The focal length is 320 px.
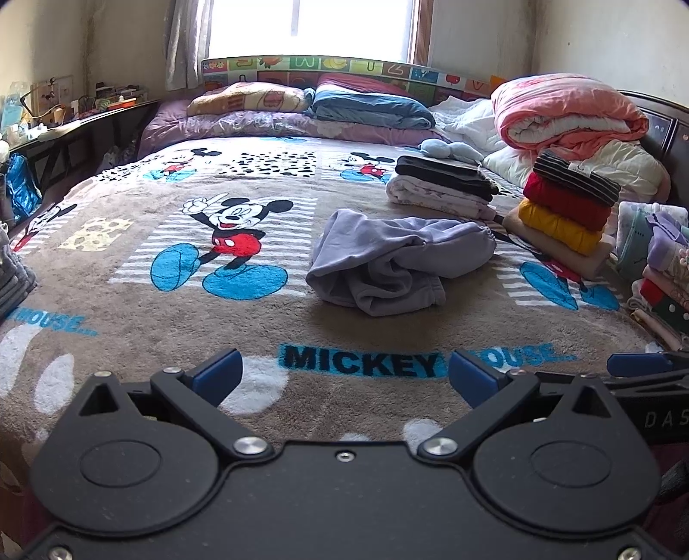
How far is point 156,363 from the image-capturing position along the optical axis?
0.920 ft

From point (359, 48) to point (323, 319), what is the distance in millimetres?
1854

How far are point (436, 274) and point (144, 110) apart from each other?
6.576 ft

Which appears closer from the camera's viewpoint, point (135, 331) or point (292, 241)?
point (135, 331)

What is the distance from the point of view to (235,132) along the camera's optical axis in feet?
4.06

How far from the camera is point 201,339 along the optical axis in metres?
0.32

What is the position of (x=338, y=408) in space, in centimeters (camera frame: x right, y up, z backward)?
(-0.8, -11.8, -27.3)

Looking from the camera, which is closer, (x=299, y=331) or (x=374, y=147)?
(x=299, y=331)

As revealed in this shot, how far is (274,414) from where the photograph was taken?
0.26m

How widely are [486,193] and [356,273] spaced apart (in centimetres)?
42.1

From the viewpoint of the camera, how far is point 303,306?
378mm

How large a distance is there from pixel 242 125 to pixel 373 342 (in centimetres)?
125.0

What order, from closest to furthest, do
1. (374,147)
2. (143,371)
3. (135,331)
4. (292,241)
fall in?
(143,371) → (135,331) → (292,241) → (374,147)

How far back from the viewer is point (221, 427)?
65 mm

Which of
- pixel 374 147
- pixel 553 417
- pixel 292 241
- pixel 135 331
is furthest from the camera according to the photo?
pixel 374 147

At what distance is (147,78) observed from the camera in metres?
1.40

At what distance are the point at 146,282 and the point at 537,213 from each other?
69.6 centimetres

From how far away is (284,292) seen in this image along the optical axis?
0.40 m

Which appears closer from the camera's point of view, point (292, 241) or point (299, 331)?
point (299, 331)

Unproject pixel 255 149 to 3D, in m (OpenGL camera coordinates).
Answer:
(-0.328, 0.458, -1.060)

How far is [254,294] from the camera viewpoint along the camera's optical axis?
38.9 cm

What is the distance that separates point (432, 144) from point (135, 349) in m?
1.19

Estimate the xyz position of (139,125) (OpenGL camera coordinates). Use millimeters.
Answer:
(-1267, 928, -1507)
